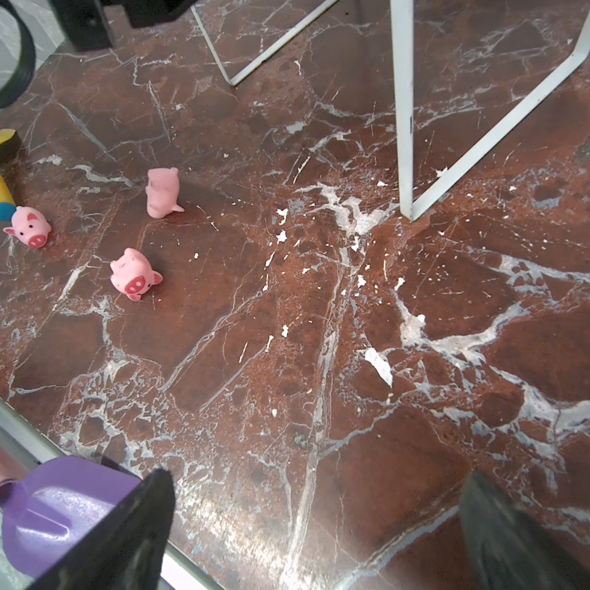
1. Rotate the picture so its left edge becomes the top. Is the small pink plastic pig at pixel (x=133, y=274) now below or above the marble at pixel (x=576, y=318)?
Above
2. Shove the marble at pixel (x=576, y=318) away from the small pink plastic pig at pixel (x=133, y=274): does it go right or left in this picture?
Right
